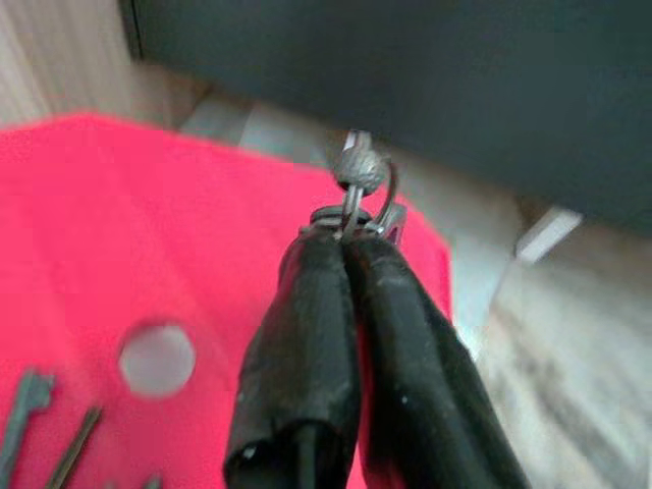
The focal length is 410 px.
How far is the surface at x=100, y=184 located from the surface at x=607, y=431? (Unit: centimeters) A rough figure will do.
81 cm
How far does the surface at x=46, y=273 lie from the point of view of this shot? (Unit: centimeters) A rough figure will do.
17 cm
what is distance of the surface at x=100, y=184 to the camera
(Unit: centimeters) A rough figure will do.
20 cm
